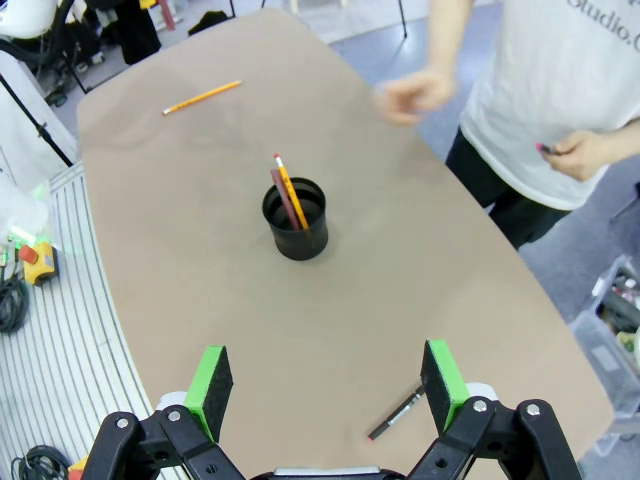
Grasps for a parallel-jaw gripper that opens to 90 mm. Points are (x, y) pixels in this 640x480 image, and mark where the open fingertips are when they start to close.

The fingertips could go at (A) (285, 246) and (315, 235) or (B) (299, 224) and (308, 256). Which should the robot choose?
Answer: B

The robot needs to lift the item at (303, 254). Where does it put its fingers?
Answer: [[268, 241], [332, 222]]

